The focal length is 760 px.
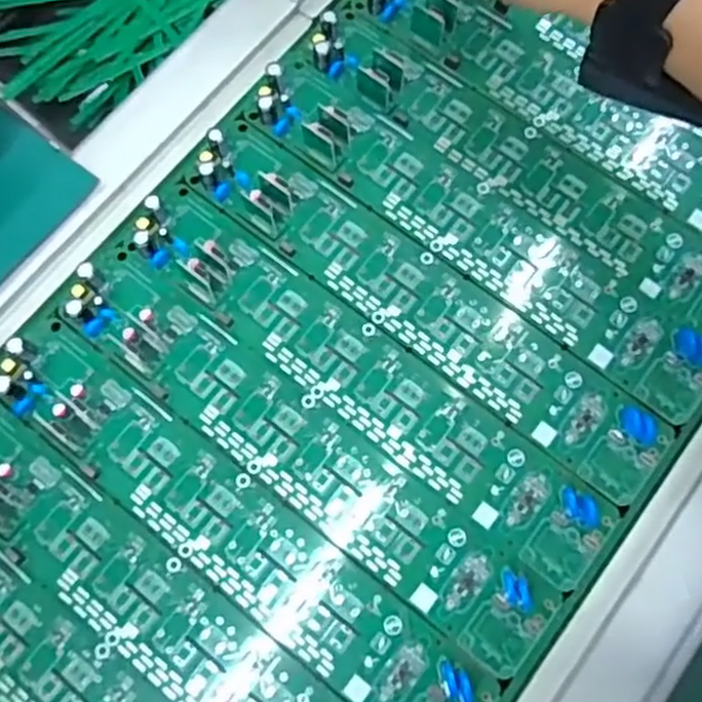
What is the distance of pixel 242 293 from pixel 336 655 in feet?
0.582

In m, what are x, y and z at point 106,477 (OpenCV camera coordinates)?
(-0.116, 0.060, 0.360)

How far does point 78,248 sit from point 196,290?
0.212 feet

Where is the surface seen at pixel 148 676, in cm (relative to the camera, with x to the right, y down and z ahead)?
(-8.9, 14.3, 33.5)

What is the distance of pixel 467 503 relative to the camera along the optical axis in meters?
0.356

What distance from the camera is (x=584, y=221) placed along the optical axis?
397 millimetres

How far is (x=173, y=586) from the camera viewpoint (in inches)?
13.63

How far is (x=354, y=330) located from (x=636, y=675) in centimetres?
19.7

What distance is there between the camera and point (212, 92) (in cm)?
40.9

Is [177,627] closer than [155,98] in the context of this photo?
Yes

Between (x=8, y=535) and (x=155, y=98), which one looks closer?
(x=8, y=535)

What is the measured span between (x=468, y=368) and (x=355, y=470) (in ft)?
0.245

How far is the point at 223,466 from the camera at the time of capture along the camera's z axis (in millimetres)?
361

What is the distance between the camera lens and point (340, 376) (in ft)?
1.225

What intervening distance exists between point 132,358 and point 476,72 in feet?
0.798

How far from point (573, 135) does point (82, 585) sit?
0.335 m

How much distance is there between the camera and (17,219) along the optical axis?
0.389 metres

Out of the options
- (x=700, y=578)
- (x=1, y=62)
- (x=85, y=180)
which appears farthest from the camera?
(x=1, y=62)

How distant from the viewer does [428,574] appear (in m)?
0.347

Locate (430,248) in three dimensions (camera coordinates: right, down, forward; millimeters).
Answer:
(41, -52, 390)

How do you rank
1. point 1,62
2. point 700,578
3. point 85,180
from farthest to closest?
point 1,62
point 85,180
point 700,578

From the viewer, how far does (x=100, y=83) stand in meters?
0.513

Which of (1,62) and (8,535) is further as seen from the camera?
(1,62)
